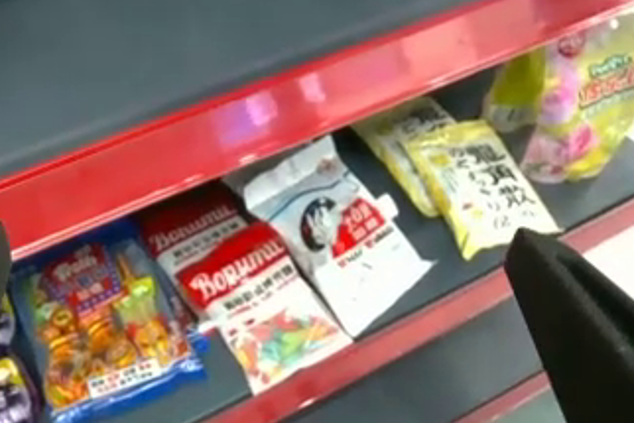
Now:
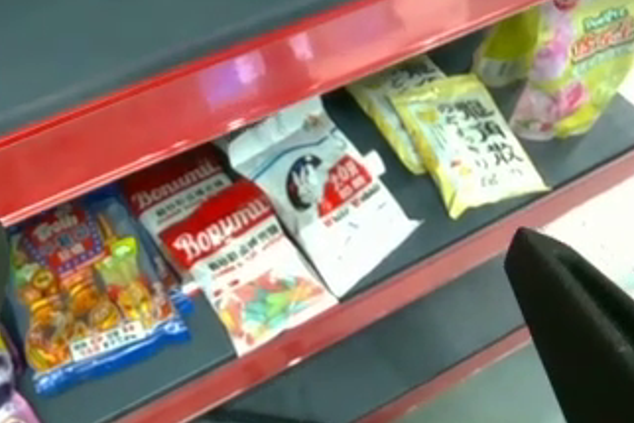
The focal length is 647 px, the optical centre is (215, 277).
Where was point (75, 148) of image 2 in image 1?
[97, 180]
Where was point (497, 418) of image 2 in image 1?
out of view
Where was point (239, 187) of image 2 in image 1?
[254, 229]
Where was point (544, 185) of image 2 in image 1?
[556, 227]
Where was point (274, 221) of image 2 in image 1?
[289, 261]
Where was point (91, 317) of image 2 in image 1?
[108, 355]
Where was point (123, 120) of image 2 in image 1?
[142, 155]
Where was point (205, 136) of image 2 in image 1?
[218, 171]
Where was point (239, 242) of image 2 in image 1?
[254, 282]
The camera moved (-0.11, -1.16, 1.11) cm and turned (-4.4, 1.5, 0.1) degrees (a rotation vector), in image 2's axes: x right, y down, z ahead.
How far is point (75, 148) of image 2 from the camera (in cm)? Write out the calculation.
Same point in image 1: (97, 180)
Lens distortion: small
Without the rotation = (97, 180) rotated by (4.4, -1.5, -0.1) degrees = (77, 128)
Disparity in y = 128 - 148 = -20 px
Pixels from centre = 128 - 277 = -149 px
Depth = (focal length * move down - pixels from centre * move ahead) / disparity = (647 * (-1.16) - (-149) * 1.11) / (-20) = (-750.52 - (-165.39)) / (-20) = -585.13 / (-20) = 29.3 cm
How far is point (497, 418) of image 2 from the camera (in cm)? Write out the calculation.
Same point in image 1: out of view, so can't triangulate
Depth by eye: about 114.5 cm
